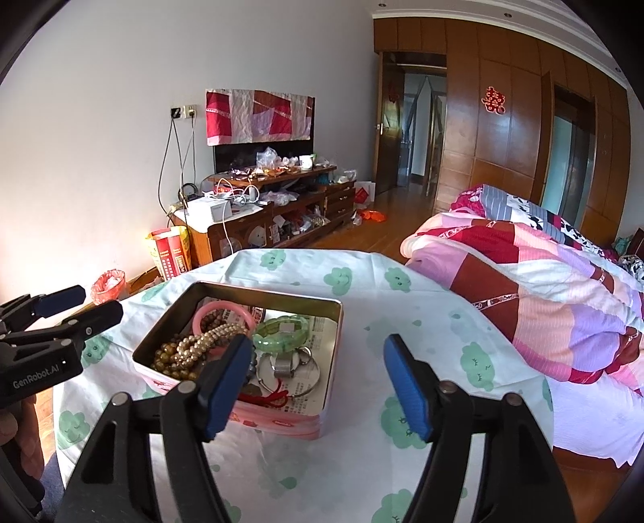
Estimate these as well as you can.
Between the point at 135,230 and the point at 490,377, the one more in the foreground is the point at 490,377.
Comparing the point at 183,301 and the point at 315,216, the smaller distance from the camera belongs to the point at 183,301.
By my estimate, the point at 281,77 is 145 cm from the camera.
